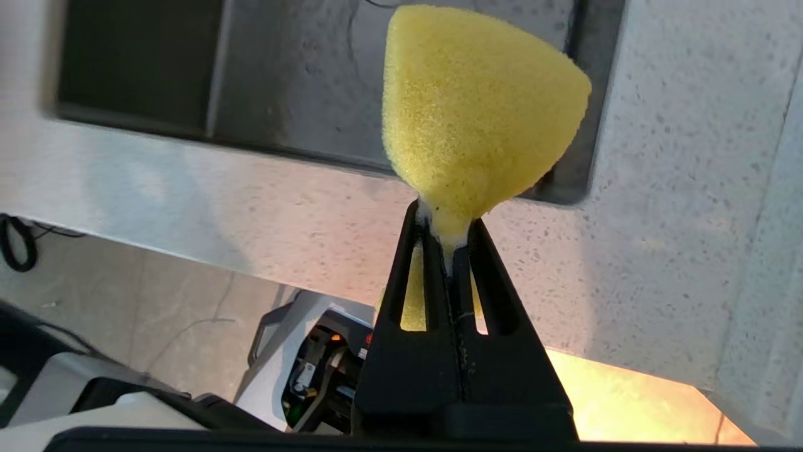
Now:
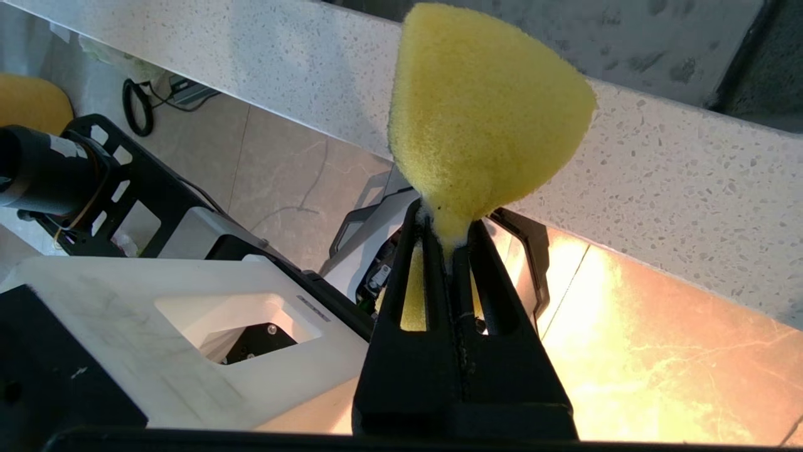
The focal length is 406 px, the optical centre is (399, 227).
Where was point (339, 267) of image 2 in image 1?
[260, 375]
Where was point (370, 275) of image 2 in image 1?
[294, 377]
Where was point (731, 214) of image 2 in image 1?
[545, 276]
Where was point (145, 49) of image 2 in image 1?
out of view
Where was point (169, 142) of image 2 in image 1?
[56, 272]
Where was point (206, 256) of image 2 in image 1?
[72, 407]
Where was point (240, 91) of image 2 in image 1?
[98, 229]
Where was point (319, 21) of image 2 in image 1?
[169, 156]
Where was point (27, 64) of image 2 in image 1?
out of view
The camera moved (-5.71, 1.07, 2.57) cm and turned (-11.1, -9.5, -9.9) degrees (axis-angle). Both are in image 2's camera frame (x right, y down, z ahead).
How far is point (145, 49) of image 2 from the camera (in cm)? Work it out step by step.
Match in image 1: out of view, so can't triangulate
Depth ≈ 43.2 cm
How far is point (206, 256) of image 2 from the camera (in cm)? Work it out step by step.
Match in image 1: (72, 407)
Lens distortion: small
Without the rotation = (72, 407) rotated by (11.1, 9.5, 9.9) degrees = (167, 262)
Disparity in x = 167 - 206 = -39 px
Pixels from centre = 167 - 399 = -232 px
Depth = (focal length · move right - pixels from centre · move ahead) / disparity = (406 · (-5.71) - (-232) · 2.57) / (-39) = (-2318.26 - (-596.24)) / (-39) = -1722.02 / (-39) = 44.2 cm
